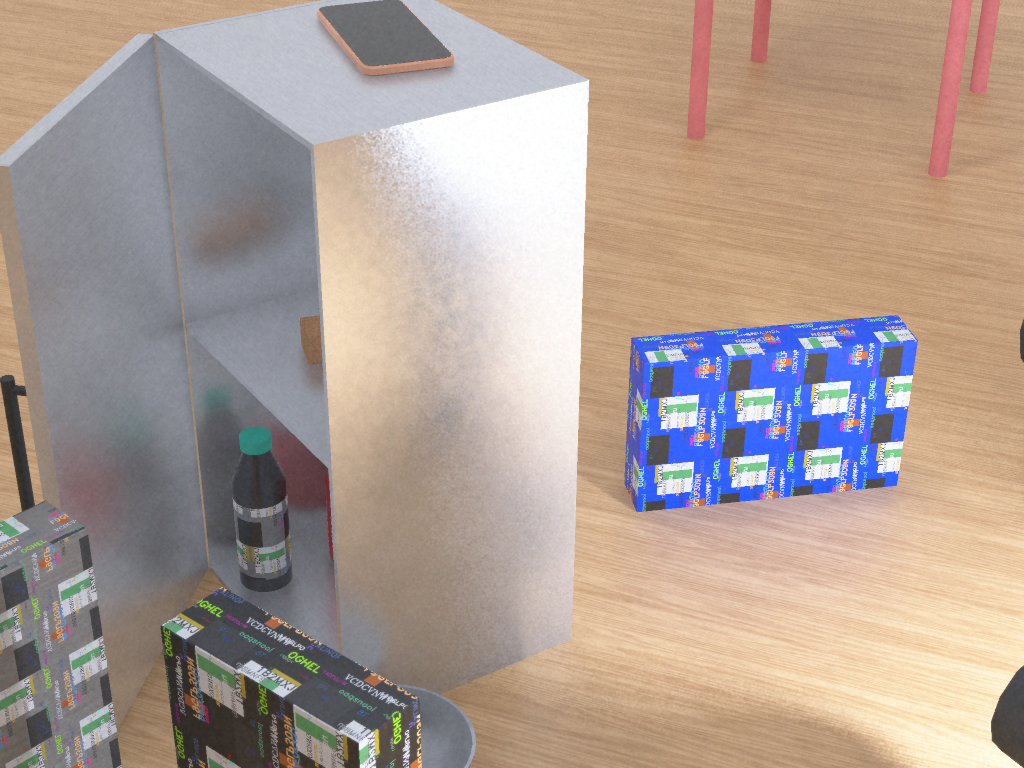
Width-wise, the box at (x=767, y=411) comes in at 0.2m.
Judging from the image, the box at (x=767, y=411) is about 0.3m long.
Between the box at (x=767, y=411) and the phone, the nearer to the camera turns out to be the phone.
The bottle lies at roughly 1.6m from the camera.
